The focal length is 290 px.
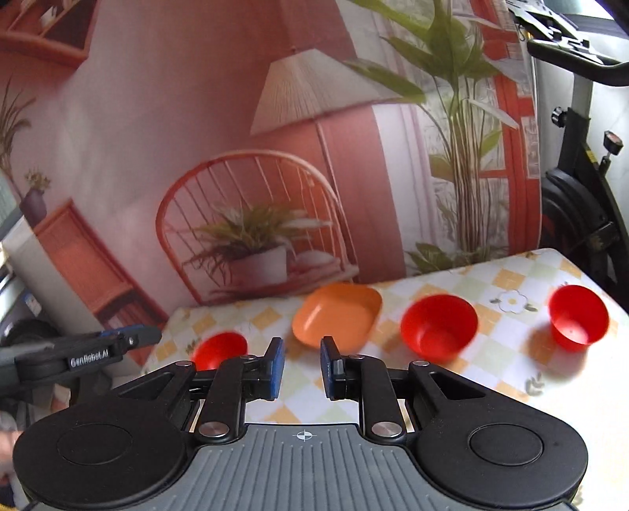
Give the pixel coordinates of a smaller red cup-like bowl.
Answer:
[578,322]

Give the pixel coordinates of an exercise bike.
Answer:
(578, 204)

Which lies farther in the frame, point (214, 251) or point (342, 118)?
point (214, 251)

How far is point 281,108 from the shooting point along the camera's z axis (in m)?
0.462

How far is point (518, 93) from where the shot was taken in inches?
16.07

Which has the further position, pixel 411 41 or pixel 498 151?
pixel 498 151

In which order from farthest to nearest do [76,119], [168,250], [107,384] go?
[107,384] → [168,250] → [76,119]

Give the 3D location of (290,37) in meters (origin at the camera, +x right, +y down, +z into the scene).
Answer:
(-0.019, -0.403, 0.381)

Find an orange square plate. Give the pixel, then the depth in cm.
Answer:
(338,315), 53.7 cm

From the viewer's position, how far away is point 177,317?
2.373 ft

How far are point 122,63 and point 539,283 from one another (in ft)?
2.885

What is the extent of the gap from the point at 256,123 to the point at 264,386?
49.9cm

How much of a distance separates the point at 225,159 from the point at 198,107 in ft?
0.381

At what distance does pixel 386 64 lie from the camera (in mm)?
416

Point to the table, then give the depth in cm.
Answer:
[507, 354], 34.6 cm

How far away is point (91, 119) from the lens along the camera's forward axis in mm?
422

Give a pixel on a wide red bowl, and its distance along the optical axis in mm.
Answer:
[438,326], 427 mm

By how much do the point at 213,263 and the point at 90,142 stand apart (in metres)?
0.415

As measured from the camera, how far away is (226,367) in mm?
91

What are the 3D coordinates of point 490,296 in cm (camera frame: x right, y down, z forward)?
(33.3, 3.9, 44.0)

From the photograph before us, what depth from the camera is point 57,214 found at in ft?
1.718

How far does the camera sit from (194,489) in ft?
0.125
